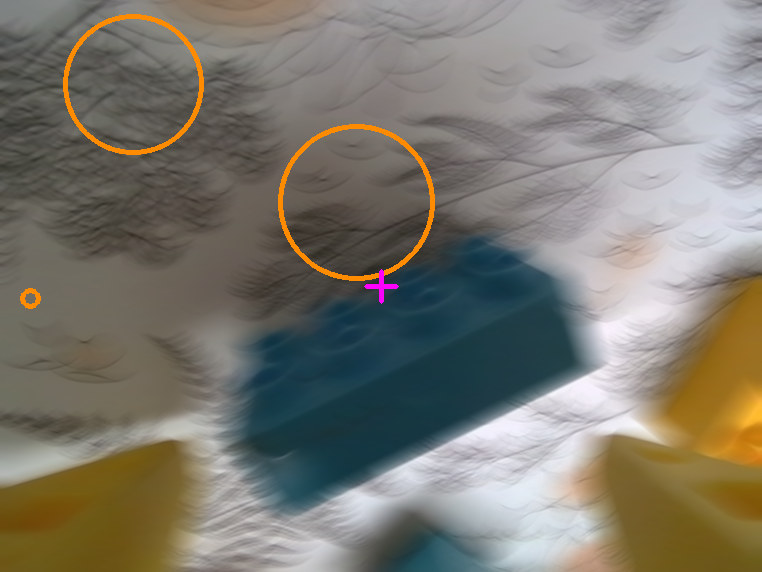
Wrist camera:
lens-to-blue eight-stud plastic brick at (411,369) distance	8 cm
